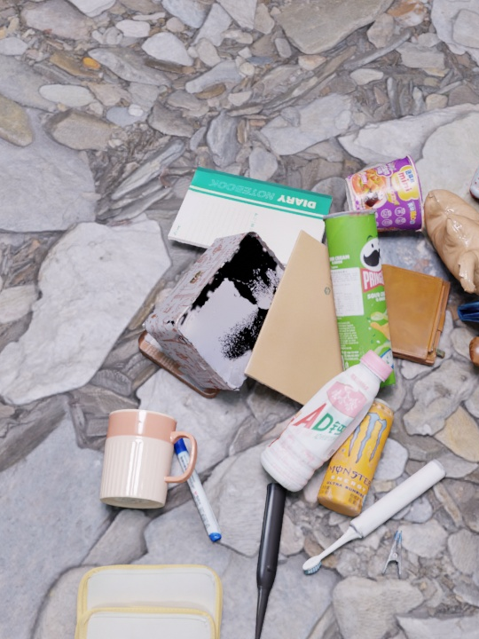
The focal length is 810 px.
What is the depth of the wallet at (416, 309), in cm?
113.7
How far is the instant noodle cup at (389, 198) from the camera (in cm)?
117.4
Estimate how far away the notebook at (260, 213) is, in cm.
117.6
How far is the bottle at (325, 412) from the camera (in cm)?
101.5
